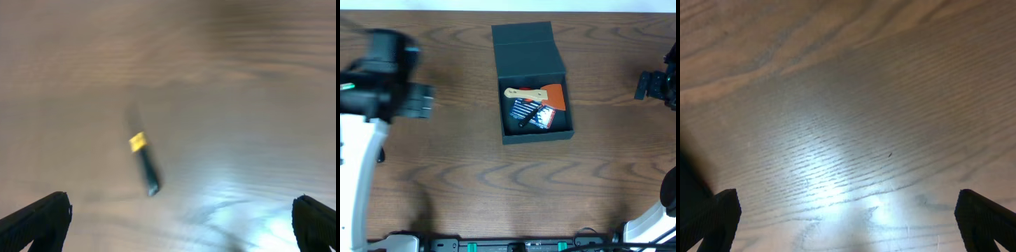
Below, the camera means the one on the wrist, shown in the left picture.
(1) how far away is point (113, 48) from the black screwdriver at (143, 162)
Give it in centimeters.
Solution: 20.4 cm
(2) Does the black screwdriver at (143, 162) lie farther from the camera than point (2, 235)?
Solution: yep
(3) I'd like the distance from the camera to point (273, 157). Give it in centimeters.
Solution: 32.0 cm
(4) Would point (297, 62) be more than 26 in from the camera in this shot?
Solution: nope
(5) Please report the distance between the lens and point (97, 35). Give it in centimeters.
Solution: 40.8 cm
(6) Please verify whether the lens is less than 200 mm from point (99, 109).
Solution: nope
